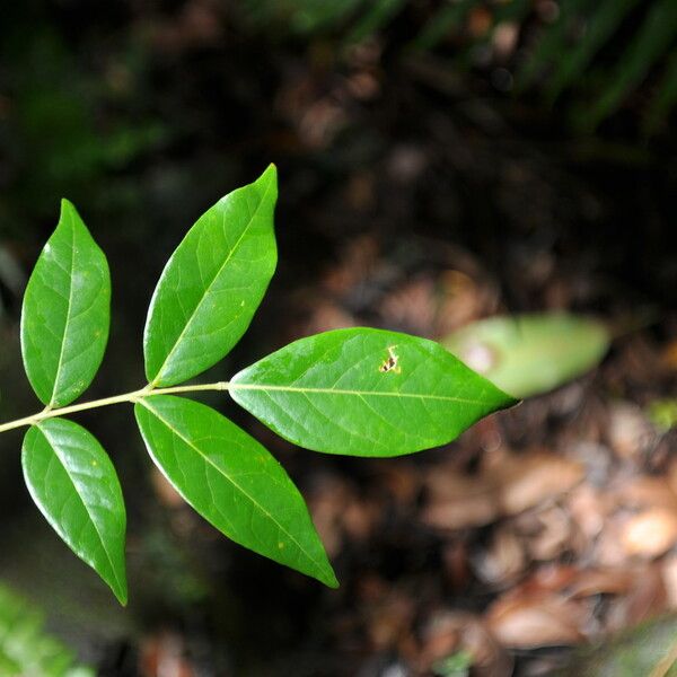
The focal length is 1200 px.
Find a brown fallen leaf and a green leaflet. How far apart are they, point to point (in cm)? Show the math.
Brown fallen leaf: at (498, 489), depth ~ 61.4 cm
Green leaflet: at (365, 394), depth ~ 29.1 cm
Gap across the image ~ 9.9 cm
Depth gap = 61.4 - 29.1 = 32.3 cm
Straight-line distance = sqrt(gap across the image**2 + depth gap**2) = sqrt(9.9**2 + 32.3**2) = 33.8 cm
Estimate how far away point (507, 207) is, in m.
0.69
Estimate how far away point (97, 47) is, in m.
0.80
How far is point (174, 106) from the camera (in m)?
0.78
